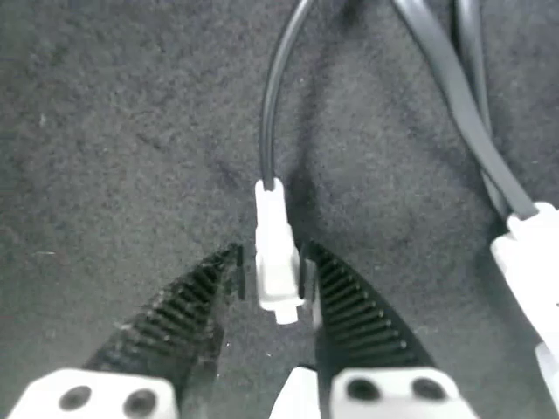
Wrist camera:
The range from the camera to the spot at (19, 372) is 0.183m.
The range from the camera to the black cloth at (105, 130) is 0.117m.
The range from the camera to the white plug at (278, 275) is 0.116m.
